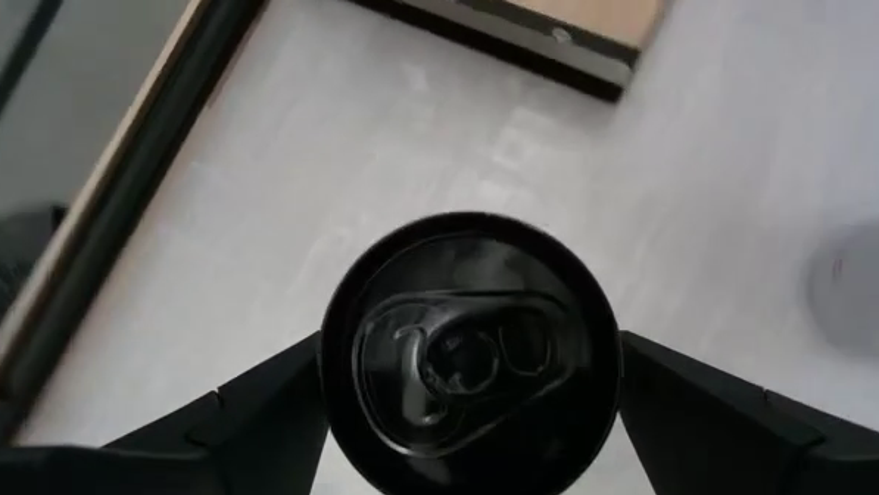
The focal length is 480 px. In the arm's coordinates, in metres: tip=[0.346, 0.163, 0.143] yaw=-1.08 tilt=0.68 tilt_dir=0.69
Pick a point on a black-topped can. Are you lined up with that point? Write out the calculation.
Black-topped can: at (468, 349)
Where the gripper would land, going straight down: (474, 354)
Error right in the picture ≈ 0.000 m
Error up in the picture ≈ 0.000 m
Picture right, in the arm's axes = (cos(yaw), sin(yaw)) = (cos(-1.08), sin(-1.08)) = (0.471, -0.882)
Picture up, in the arm's axes = (-sin(yaw), cos(yaw)) = (0.882, 0.471)
Move = error right × picture right + error up × picture up = 0.000 × (0.471, -0.882) + 0.000 × (0.882, 0.471) = (0.000, 0.000) m
Target = tip + move = (0.346, 0.163) + (0.000, 0.000) = (0.346, 0.163) m
Length of the move = √(0.000² + 0.000²) = 0.000 m
Lined up (within 0.02 m)? 0.000 < 0.02, so yes
